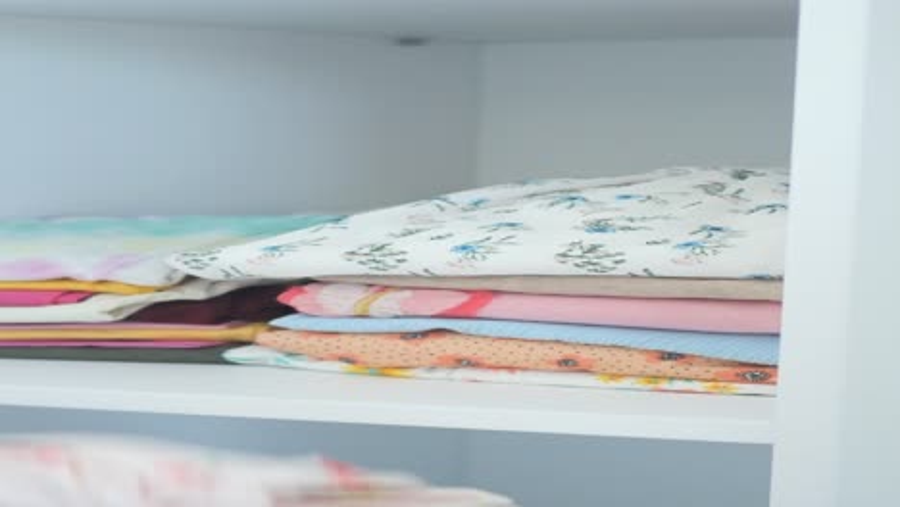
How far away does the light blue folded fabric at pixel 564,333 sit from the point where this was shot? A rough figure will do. Approximately 120 cm.
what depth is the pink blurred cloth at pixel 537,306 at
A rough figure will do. Somewhere near 121 cm.
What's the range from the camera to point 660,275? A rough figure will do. Somewhere near 117 cm.
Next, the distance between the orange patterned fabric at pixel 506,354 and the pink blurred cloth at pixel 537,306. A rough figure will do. That's roughly 3 cm.
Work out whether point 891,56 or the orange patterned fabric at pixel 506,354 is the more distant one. Probably the orange patterned fabric at pixel 506,354.
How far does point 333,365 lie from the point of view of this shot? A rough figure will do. 125 cm or so.
